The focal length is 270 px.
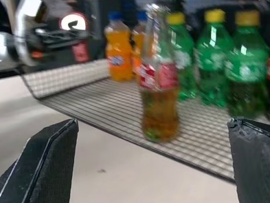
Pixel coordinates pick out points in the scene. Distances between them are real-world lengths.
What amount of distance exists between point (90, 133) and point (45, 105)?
168 mm

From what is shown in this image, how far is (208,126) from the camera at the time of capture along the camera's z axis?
0.42m

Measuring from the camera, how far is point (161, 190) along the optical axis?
283 millimetres

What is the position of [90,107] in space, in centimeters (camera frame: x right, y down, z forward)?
(-8.3, 1.1, 50.1)

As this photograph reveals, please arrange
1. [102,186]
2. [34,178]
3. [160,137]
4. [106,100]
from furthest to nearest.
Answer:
[106,100], [160,137], [102,186], [34,178]

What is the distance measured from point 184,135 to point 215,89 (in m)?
0.12

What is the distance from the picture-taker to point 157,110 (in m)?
0.36

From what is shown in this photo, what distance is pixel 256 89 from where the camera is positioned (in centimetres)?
40.2

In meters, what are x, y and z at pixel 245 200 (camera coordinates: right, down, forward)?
(0.035, 0.031, 0.087)

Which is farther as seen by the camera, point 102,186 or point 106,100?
point 106,100

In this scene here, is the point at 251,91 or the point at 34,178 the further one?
the point at 251,91

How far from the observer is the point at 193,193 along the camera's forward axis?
276 mm

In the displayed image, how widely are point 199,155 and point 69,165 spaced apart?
0.909 feet

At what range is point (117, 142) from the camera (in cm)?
38.7

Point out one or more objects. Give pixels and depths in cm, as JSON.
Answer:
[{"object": "bottle", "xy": [159, 89], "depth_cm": 34.7}]

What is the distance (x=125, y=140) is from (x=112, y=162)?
0.06m

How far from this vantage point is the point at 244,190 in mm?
88

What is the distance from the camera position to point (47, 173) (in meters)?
0.07
